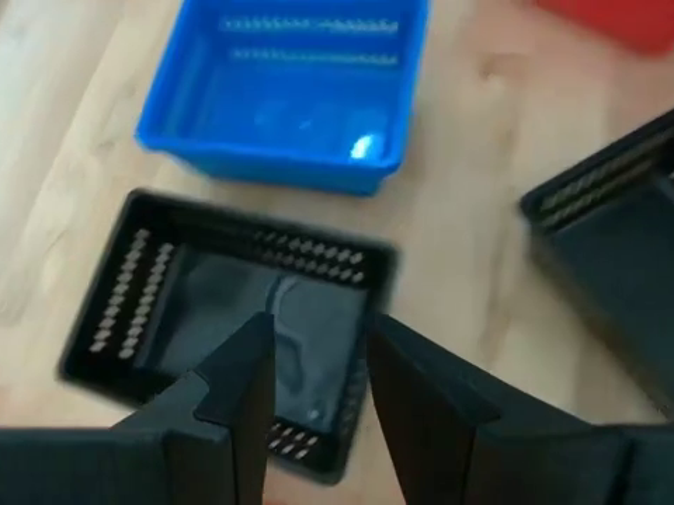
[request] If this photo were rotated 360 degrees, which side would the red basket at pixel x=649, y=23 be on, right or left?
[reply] right
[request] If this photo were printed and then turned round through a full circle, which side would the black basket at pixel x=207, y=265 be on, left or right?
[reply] left
